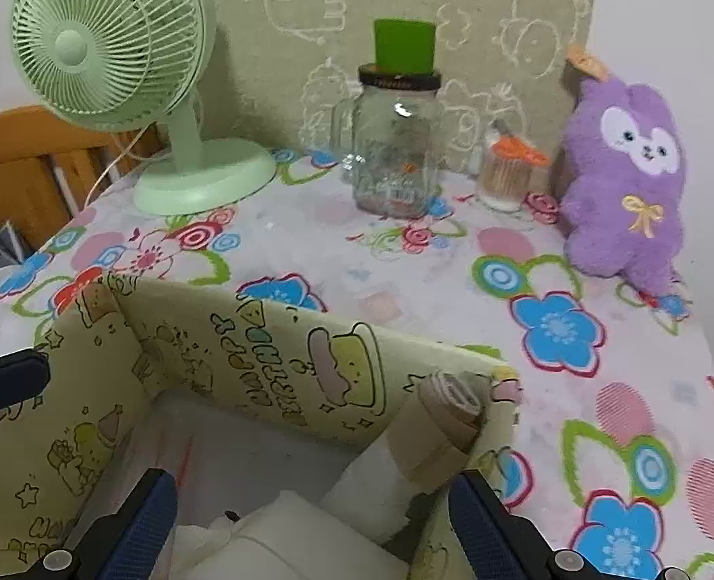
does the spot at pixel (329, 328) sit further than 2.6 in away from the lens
yes
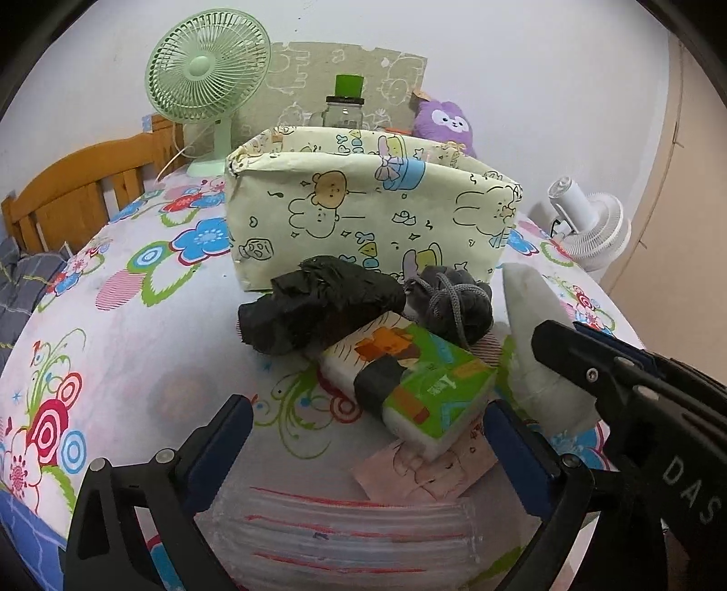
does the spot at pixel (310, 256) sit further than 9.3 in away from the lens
no
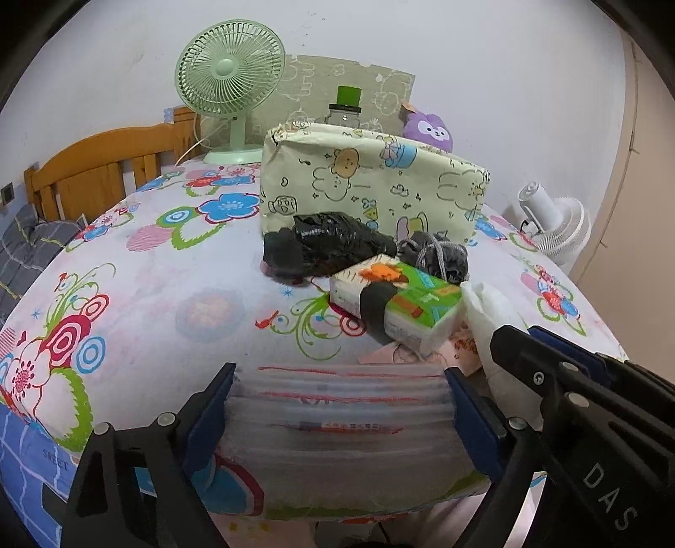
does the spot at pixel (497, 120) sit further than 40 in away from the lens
no
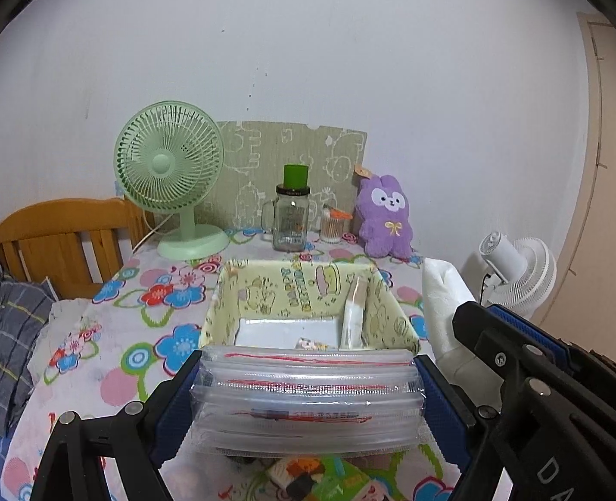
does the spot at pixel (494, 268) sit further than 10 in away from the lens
yes
